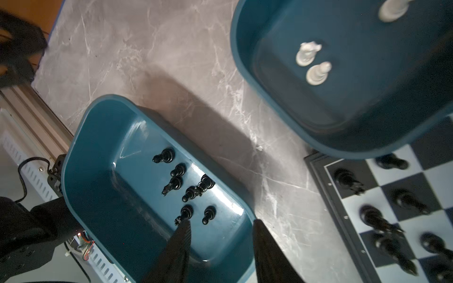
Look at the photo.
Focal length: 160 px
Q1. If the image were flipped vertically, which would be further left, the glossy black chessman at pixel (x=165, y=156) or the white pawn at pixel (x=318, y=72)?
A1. the glossy black chessman

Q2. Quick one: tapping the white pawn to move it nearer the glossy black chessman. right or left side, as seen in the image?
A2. right

